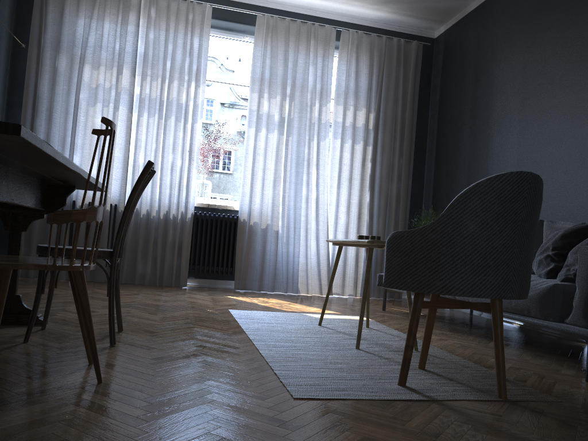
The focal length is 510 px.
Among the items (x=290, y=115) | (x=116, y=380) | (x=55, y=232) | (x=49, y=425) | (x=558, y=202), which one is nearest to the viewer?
(x=49, y=425)

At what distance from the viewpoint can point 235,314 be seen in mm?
3329

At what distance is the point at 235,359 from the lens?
2.09m

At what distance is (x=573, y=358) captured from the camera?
2.74 meters

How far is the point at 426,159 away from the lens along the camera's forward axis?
570cm

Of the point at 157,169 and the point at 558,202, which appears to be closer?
the point at 558,202

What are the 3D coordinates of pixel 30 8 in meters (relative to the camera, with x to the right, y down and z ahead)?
(-2.48, -2.07, 4.79)

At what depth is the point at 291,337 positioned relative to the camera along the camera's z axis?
269cm

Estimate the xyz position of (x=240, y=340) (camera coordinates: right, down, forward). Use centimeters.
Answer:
(-26, 55, 251)

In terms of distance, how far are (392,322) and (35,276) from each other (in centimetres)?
324

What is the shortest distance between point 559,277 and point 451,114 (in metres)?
3.08

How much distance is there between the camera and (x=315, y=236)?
5.19m

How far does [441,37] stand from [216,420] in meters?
5.30

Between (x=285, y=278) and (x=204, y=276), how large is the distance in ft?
2.69

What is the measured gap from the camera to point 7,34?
4.64 m

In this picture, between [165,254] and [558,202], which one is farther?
[165,254]

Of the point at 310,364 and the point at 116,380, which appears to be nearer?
the point at 116,380

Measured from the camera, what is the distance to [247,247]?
501 centimetres

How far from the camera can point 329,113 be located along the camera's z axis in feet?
17.3

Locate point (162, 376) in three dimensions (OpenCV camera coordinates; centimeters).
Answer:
(-45, 51, 175)

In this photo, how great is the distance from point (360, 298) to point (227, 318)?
2357mm

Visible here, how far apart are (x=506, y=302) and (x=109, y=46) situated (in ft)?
13.5

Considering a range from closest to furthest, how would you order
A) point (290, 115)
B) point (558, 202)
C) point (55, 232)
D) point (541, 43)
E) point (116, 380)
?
point (116, 380), point (558, 202), point (541, 43), point (55, 232), point (290, 115)
